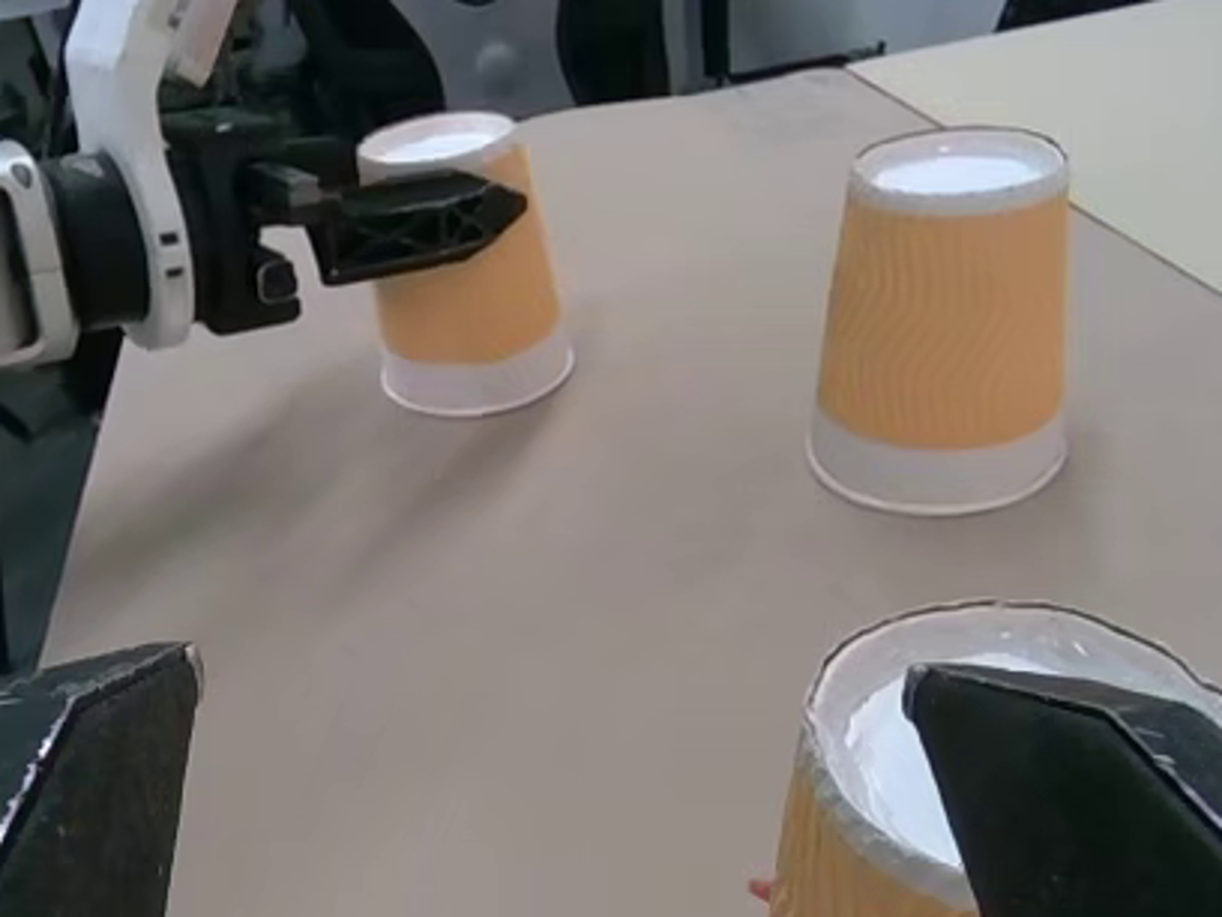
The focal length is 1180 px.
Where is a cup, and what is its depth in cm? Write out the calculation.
Pixel: (944, 346)
Edges: (936, 514), (941, 130)
Apparent size = sqrt((941 - 936)**2 + (514 - 130)**2) = 384 px
True size ~ 10.3 cm
Distance = focal length * true size / apparent size = 1180 * 10.3 / 384 = 31.7 cm
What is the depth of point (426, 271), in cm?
39.7
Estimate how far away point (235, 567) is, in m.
0.36
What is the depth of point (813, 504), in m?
0.34
